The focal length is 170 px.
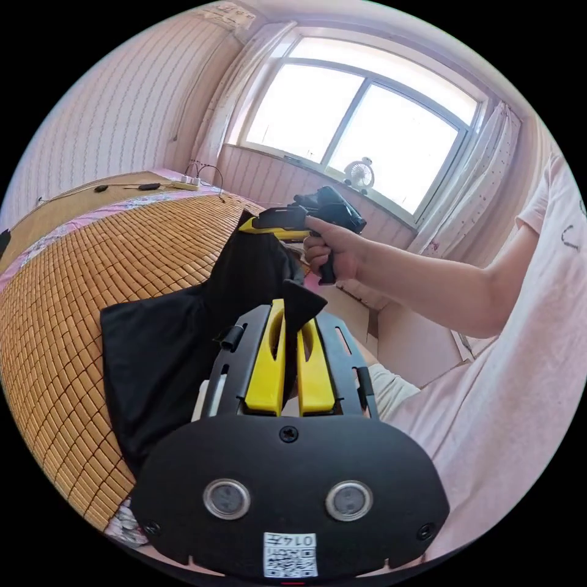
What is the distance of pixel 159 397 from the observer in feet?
0.673

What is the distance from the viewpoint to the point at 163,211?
60.1 centimetres

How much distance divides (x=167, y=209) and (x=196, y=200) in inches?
8.93

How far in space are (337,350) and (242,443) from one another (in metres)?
0.059

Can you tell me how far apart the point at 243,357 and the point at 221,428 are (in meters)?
0.035

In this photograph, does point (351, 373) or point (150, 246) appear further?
point (150, 246)

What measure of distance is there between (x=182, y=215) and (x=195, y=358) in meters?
0.693

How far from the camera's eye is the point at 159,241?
464mm

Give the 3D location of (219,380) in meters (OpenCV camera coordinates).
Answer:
(-0.034, 0.035, 0.066)

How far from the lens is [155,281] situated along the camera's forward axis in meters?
0.365

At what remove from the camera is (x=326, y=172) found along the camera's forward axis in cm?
120.8

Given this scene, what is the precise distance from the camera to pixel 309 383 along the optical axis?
0.224 ft

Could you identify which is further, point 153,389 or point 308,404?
point 153,389

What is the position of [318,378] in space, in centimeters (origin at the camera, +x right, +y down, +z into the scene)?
(0.9, 3.5, 7.0)

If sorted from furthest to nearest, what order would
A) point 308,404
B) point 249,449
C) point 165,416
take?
point 165,416
point 308,404
point 249,449

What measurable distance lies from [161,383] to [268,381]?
0.956ft

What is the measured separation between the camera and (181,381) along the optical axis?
24.1cm

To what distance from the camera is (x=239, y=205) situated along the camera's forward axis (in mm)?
964

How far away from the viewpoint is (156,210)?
1.914 ft

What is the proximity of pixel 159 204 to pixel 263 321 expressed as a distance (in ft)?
3.268

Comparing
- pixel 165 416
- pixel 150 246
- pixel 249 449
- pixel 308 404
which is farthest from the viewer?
pixel 150 246

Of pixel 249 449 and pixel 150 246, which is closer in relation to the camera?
pixel 249 449

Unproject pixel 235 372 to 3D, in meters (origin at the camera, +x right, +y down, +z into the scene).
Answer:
(-0.027, 0.032, 0.069)
